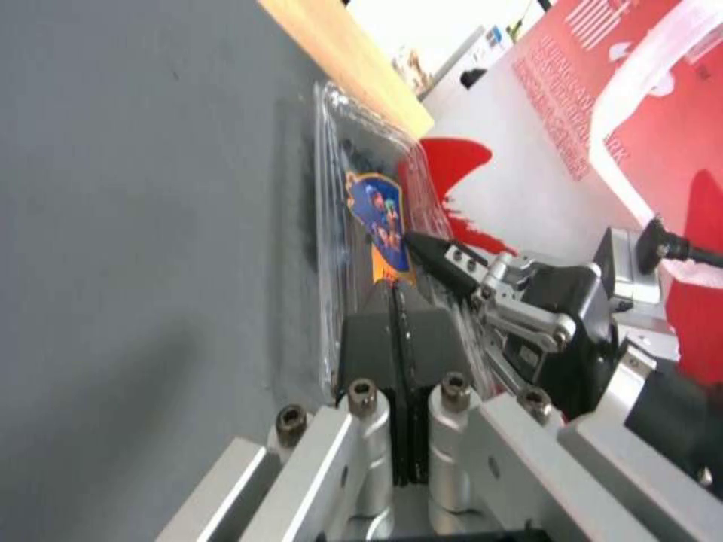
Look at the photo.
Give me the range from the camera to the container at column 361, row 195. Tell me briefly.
Its depth is about 27.1 cm.
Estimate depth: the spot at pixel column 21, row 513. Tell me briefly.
Estimated at 9.7 cm.
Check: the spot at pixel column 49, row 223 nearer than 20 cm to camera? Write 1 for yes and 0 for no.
1
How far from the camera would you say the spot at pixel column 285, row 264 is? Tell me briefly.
Close to 21.6 cm.
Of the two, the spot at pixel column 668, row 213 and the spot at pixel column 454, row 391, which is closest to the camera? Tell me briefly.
It looks like the spot at pixel column 454, row 391 is nearer.
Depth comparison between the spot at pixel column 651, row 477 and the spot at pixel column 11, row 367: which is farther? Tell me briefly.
The spot at pixel column 11, row 367 lies farther out.
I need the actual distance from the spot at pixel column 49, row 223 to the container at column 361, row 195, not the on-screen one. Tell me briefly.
Straight line: 18.4 cm.
